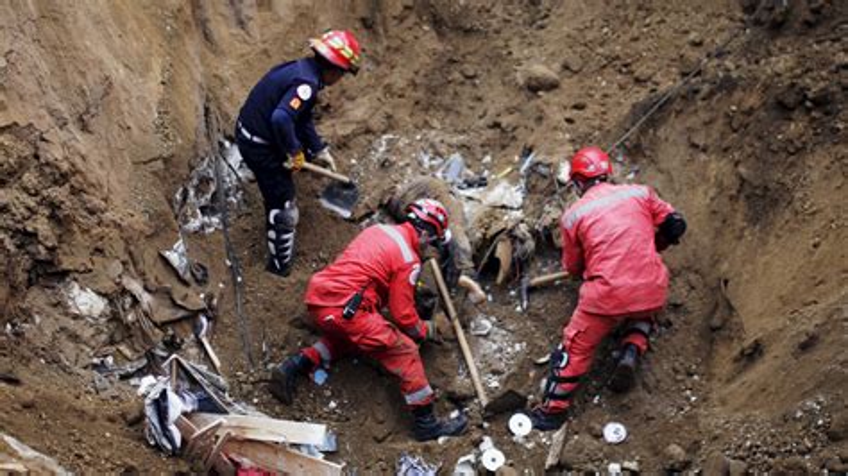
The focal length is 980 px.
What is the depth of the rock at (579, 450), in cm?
716.0
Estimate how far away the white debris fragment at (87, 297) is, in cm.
686.7
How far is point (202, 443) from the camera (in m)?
6.523
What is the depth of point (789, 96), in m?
7.977
